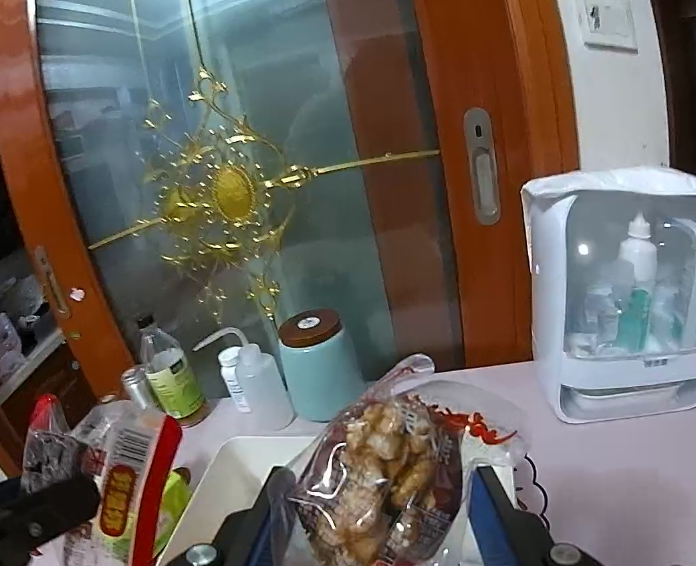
Question: Is the spot at (519, 339) nearer than 0.3 m to the camera or not? (Y/N)
Answer: N.

Question: Which lies at the greater depth: the spot at (620, 120) or the spot at (63, 387)? Reply in plain English.
Answer: The spot at (63, 387) is the farther one.

Question: how far is the spot at (613, 137) from the spot at (63, 387) in real life
Reply in plain English.
Answer: Estimated: 1.830 m.

Question: Which has the lower depth value, the spot at (613, 137) or the spot at (129, 261)? Reply in plain English.
Answer: The closer one is the spot at (613, 137).

Question: Depth estimate for the spot at (329, 342), please. Reply in plain English.
Answer: Roughly 0.529 m.

